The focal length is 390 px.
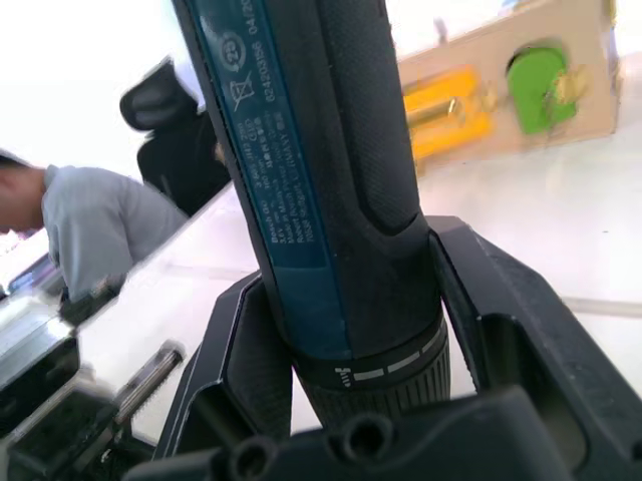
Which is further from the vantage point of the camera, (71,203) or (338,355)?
(71,203)

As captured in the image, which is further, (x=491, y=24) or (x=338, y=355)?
(x=491, y=24)

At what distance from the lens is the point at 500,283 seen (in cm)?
6.2

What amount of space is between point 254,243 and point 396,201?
0.089 feet

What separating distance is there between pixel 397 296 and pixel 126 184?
961 mm

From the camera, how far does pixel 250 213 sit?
0.070 m

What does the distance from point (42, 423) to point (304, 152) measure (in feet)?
0.530

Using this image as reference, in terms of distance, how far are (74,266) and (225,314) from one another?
91.9 cm

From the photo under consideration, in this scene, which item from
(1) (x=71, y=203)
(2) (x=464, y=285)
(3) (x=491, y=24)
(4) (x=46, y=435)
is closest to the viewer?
(2) (x=464, y=285)

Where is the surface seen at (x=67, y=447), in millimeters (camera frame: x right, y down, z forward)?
(-93, 77, 143)

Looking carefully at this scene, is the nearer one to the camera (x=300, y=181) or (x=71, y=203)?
(x=300, y=181)

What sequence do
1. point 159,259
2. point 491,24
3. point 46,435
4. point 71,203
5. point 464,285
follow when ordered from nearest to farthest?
point 464,285
point 46,435
point 491,24
point 159,259
point 71,203

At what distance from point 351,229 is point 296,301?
0.018m

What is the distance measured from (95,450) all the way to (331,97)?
15.9cm

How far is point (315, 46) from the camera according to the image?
5.8cm

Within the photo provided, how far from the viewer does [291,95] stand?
6.0cm

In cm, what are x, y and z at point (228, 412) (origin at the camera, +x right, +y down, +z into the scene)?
(-1.5, 2.8, 6.3)

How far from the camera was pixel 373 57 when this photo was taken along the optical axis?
0.207 ft

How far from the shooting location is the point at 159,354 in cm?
19.5

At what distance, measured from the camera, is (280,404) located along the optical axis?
0.245 ft

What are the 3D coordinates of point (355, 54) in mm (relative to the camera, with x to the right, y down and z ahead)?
(5, -28, 61)

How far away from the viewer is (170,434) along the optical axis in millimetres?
57

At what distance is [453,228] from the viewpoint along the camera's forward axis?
0.260 ft
